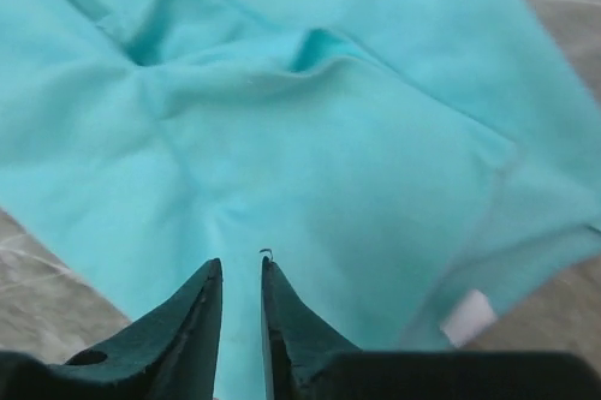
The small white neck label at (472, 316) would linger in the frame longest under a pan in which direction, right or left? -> right
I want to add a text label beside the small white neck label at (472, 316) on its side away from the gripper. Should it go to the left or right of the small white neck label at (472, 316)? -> right
